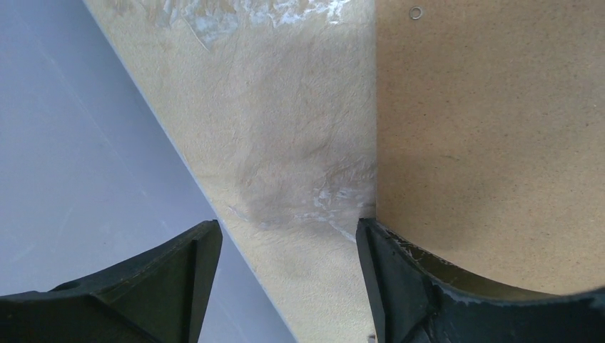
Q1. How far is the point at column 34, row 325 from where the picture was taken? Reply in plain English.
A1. The point at column 34, row 325 has a depth from the camera of 4.8 centimetres.

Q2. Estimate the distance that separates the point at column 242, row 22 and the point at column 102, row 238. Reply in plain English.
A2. distance from the point at column 242, row 22 to the point at column 102, row 238 is roughly 14.4 centimetres

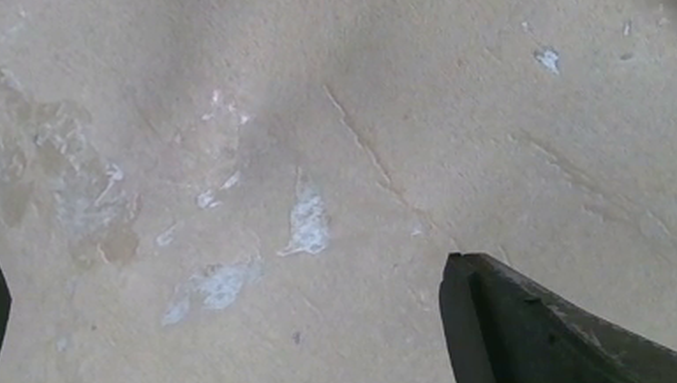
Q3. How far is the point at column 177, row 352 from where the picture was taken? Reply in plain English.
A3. The point at column 177, row 352 has a depth from the camera of 25.8 centimetres.

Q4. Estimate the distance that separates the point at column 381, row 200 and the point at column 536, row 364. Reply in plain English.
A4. distance from the point at column 381, row 200 to the point at column 536, row 364 is roughly 12.9 centimetres

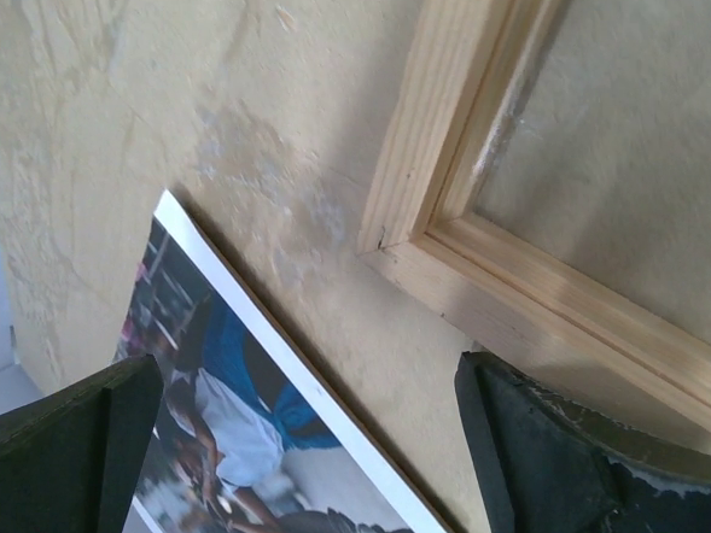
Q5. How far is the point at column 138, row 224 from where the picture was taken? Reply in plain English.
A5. The point at column 138, row 224 has a depth from the camera of 24.8 centimetres.

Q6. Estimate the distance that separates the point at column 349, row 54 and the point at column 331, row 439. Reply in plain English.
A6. distance from the point at column 349, row 54 to the point at column 331, row 439 is roughly 14.1 centimetres

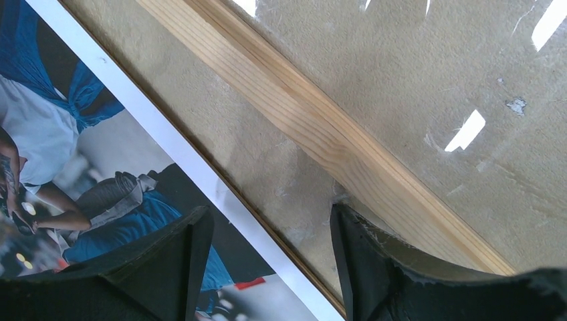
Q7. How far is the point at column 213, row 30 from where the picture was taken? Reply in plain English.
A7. The point at column 213, row 30 has a depth from the camera of 12.5 centimetres.

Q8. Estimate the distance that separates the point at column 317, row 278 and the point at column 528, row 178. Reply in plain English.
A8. distance from the point at column 317, row 278 to the point at column 528, row 178 is roughly 11.7 centimetres

